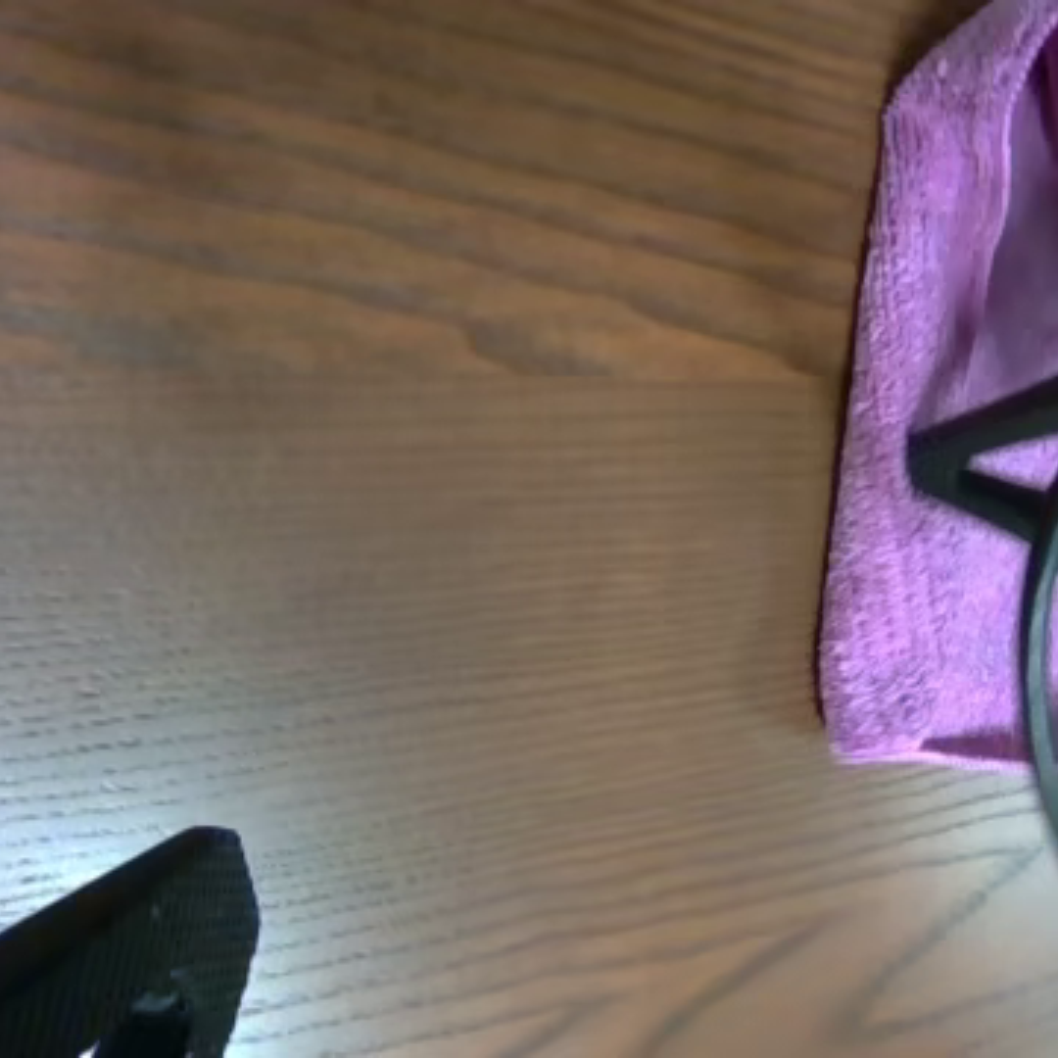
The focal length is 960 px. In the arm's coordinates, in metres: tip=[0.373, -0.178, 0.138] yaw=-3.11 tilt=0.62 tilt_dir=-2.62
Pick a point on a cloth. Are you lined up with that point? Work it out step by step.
Cloth: at (1038, 239)
Spot straight below the gripper: (326, 574)
Offset right in the image ≈ 0.228 m
Offset up in the image ≈ 0.089 m
Image right, in the arm's axes = (cos(yaw), sin(yaw)) = (cos(-3.11), sin(-3.11)) = (-1.000, -0.032)
Image up, in the arm's axes = (-sin(yaw), cos(yaw)) = (0.032, -1.000)
Move = offset right · image right + offset up · image up = 0.228 · (-1.000, -0.032) + 0.089 · (0.032, -1.000) = (-0.225, -0.096) m
Target = tip + move = (0.373, -0.178) + (-0.225, -0.096) = (0.148, -0.274) m
Length of the move = √((-0.225)² + (-0.096)²) = 0.245 m
Lined up (within 0.02 m)? 0.245 ≥ 0.02, so no
